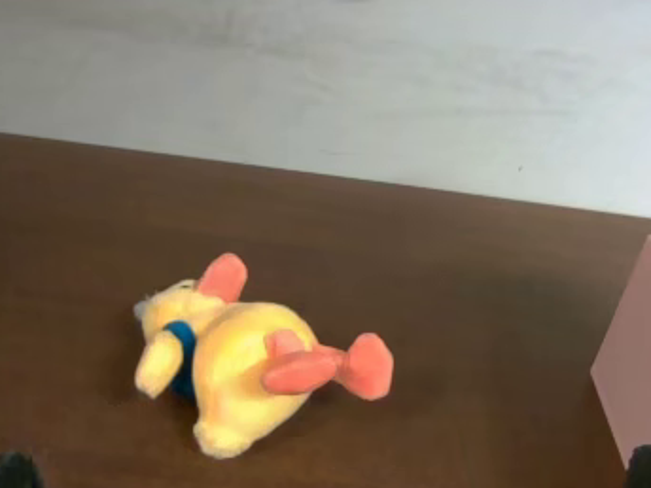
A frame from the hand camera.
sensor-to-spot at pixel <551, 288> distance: 0.477 m
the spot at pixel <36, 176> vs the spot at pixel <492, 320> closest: the spot at pixel <492, 320>
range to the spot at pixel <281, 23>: 0.561 m
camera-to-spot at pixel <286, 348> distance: 0.293 m
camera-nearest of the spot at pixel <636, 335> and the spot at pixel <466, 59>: the spot at pixel <636, 335>
